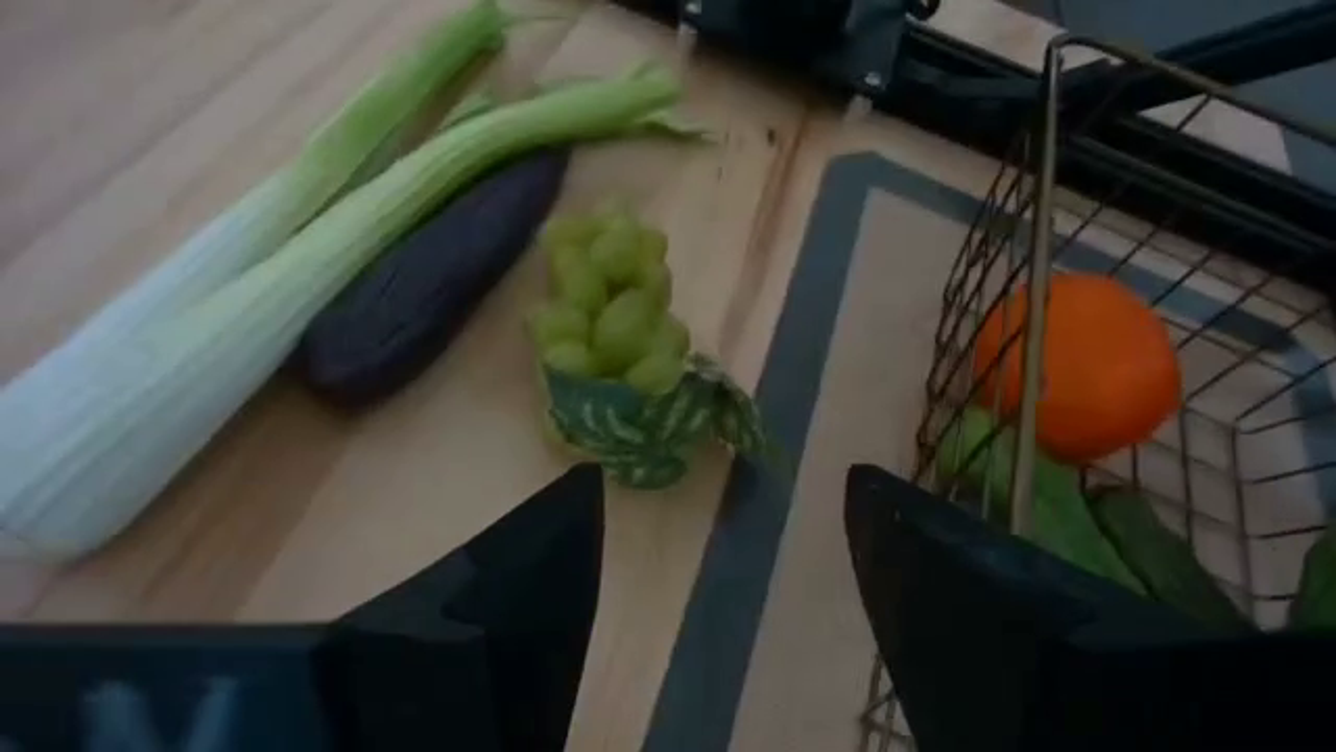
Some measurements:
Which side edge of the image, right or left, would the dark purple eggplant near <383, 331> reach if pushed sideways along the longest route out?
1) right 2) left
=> 1
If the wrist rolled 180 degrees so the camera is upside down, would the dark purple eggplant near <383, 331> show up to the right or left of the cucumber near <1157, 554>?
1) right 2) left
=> 1
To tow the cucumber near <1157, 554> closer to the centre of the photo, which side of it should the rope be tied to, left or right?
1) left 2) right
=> 1
